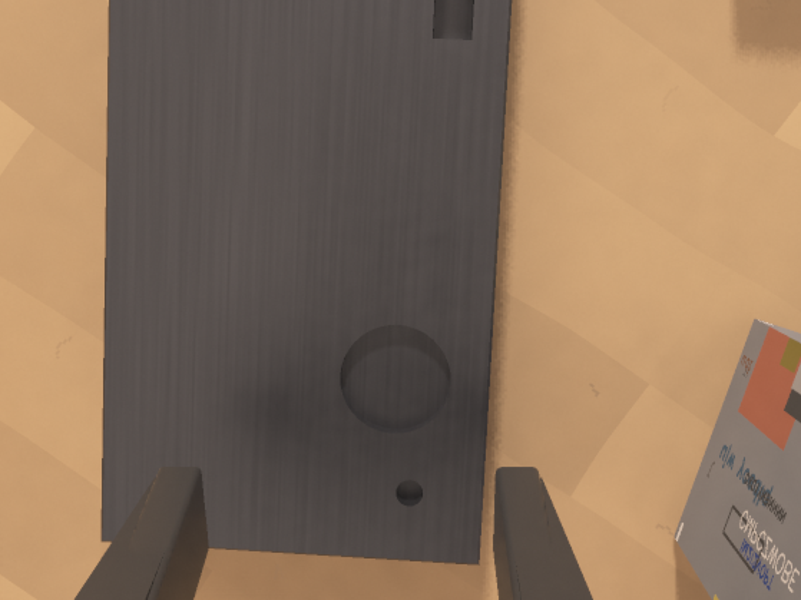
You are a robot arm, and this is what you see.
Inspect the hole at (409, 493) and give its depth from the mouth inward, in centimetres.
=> 0.3
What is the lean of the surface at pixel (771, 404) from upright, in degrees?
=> 0
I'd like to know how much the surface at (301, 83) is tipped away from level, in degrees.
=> 0
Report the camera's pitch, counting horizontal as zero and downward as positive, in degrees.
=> 81
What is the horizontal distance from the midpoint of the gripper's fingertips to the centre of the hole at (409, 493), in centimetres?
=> 1.1
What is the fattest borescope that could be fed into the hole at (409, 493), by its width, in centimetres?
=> 0.5
